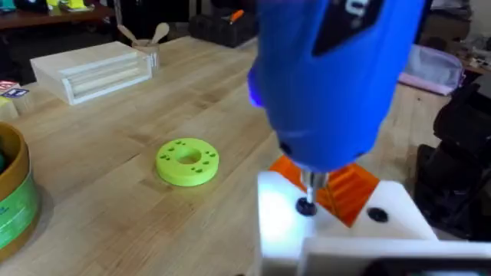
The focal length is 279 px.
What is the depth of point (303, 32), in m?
0.066
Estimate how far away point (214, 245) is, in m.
0.321
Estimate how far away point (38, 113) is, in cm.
48.9
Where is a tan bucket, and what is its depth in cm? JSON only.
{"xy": [14, 195], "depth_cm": 26.3}
